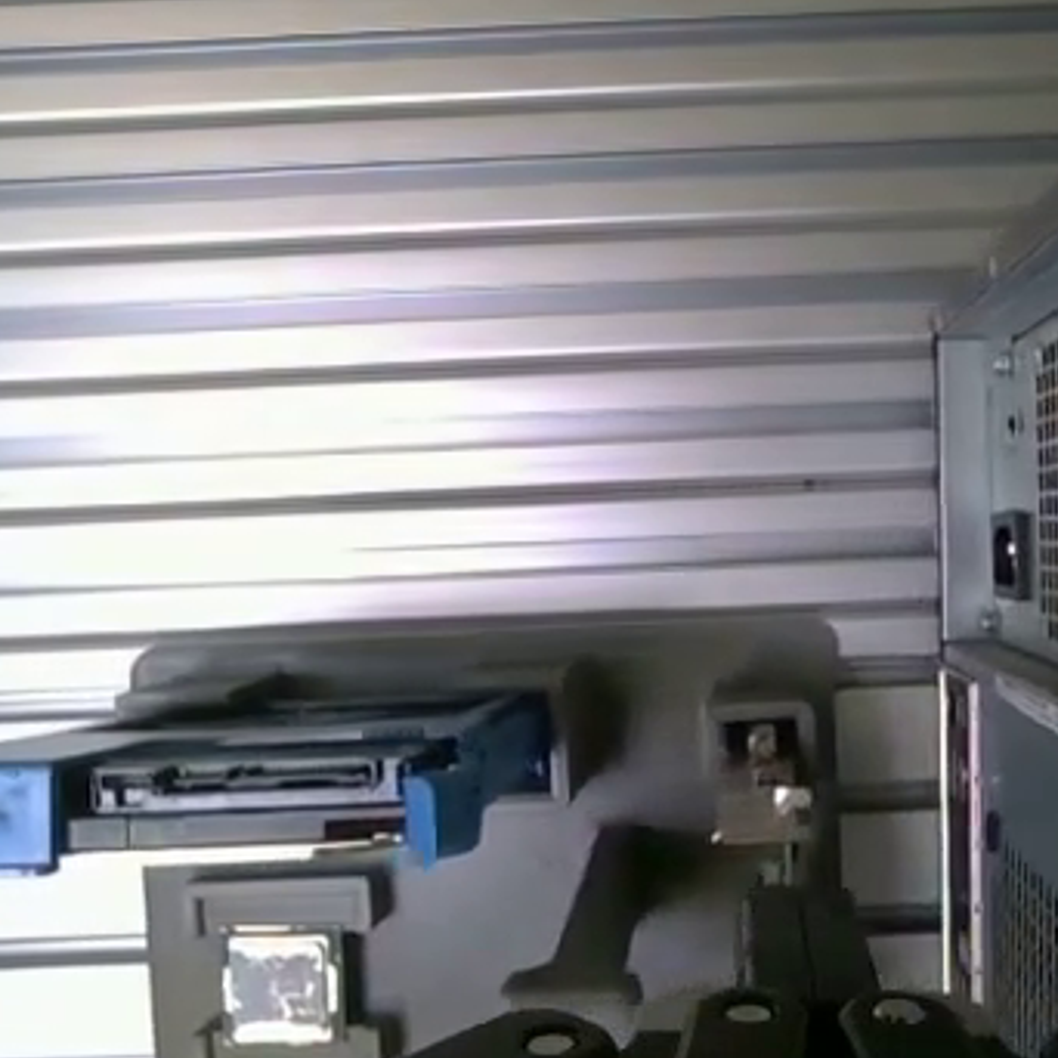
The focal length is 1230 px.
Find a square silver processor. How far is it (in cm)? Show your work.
Position in the image: (279, 972)
Opposite edges: (224, 988), (341, 988)
Apparent size = 341 - 224 = 117 px
True size ≈ 3.5 cm
Depth = focal length * true size / apparent size = 1230 * 3.5 / 117 = 36.8 cm
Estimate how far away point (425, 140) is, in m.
0.372
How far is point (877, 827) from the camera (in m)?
0.383
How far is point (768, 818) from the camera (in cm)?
25.6
